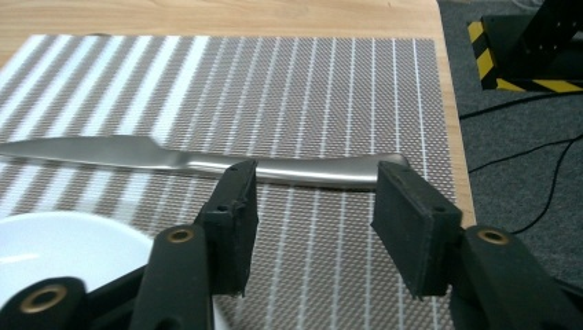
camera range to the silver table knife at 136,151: 16.6 centimeters
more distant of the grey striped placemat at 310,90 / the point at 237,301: The grey striped placemat at 310,90
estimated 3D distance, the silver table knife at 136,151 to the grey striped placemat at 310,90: 10.5 centimeters
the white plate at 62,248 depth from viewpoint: 12.7 centimeters
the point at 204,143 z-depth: 16.5 centimeters
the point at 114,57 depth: 21.1 centimeters
